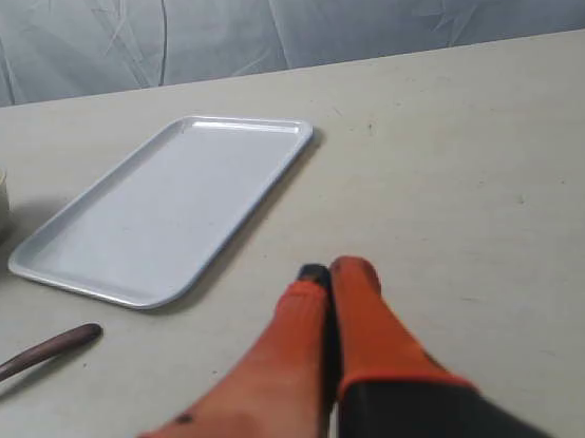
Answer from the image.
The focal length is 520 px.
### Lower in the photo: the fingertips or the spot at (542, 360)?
the spot at (542, 360)

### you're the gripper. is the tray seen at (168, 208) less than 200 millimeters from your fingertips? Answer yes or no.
no

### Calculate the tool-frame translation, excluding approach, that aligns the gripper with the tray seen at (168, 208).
143 millimeters left, then 133 millimeters down

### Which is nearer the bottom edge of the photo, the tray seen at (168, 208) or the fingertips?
the fingertips

